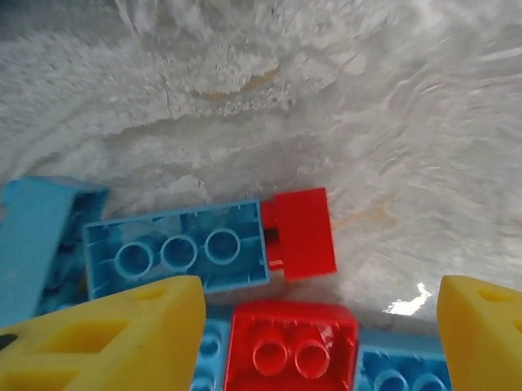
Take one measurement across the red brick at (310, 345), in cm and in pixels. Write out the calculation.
Physical size ≈ 4.9 cm
Opposite edges: (228, 345), (357, 345)
Apparent size = 357 - 228 = 129 px
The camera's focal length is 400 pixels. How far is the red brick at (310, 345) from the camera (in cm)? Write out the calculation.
Depth = focal length × physical size / apparent size = 400 × 4.9 / 129 = 15.2 cm
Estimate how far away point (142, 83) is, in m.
0.170
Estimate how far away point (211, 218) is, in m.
0.152
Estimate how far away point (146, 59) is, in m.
0.171
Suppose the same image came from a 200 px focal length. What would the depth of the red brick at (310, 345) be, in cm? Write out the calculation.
Depth = focal length × physical size / apparent size = 200 × 4.9 / 129 = 7.6 cm
